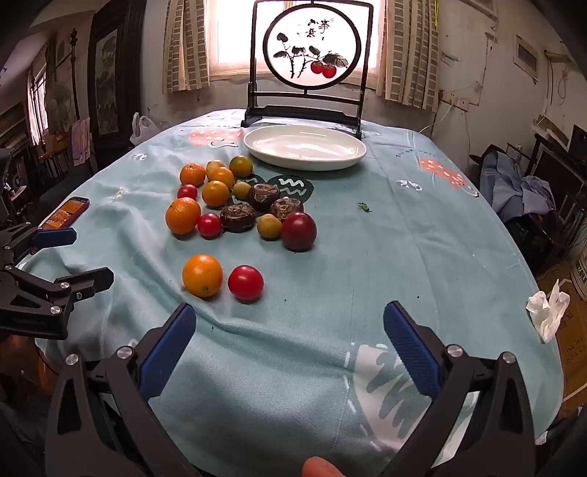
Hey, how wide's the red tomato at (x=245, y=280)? ~0.03 metres
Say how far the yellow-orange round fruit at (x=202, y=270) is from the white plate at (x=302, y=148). ~0.39 metres
